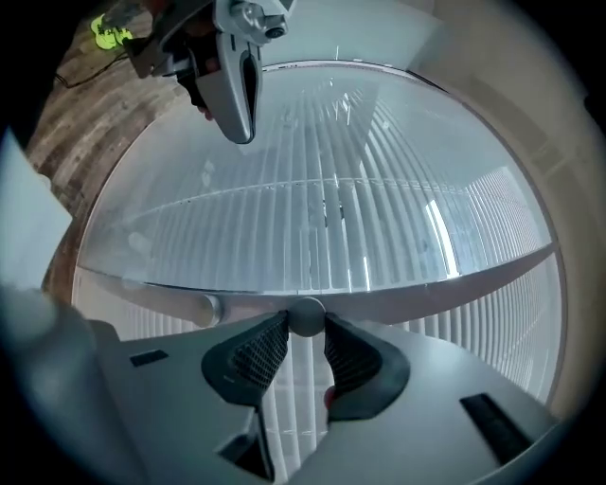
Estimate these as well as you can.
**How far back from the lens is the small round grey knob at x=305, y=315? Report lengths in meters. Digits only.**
0.109

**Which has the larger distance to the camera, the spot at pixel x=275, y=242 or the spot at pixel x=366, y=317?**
spot at pixel x=275, y=242

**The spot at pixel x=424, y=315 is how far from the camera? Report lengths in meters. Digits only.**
0.101

